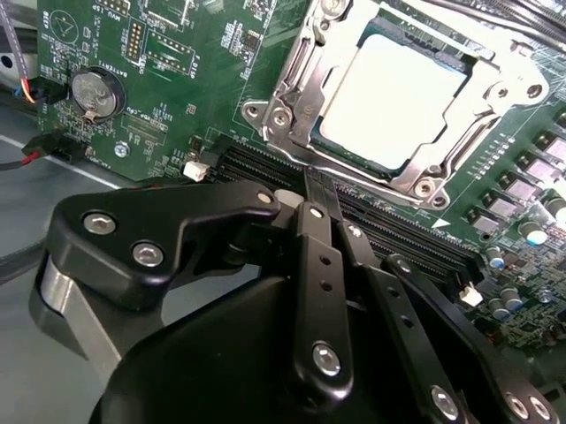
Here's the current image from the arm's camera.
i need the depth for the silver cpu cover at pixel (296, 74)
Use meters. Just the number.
0.134

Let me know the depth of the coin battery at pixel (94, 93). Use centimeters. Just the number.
15.1

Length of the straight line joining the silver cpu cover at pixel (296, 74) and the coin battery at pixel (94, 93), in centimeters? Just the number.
8.9

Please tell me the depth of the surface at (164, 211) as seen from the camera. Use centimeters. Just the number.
8.8

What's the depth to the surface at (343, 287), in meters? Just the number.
0.087

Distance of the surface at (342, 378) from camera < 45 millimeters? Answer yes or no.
no

